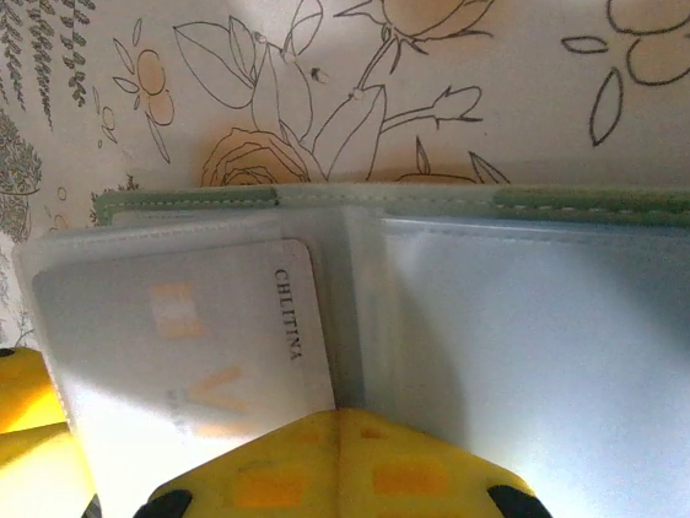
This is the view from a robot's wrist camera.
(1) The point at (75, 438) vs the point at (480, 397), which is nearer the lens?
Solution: The point at (480, 397)
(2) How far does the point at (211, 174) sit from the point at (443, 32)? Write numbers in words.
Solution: Sixty millimetres
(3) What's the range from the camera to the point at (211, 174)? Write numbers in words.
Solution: One hundred six millimetres
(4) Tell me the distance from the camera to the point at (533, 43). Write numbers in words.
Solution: Sixty-one millimetres
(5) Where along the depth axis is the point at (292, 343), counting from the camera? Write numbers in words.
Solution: Eighty-seven millimetres
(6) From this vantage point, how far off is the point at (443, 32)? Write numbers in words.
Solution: Sixty-eight millimetres
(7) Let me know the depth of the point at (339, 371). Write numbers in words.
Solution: Ninety-three millimetres
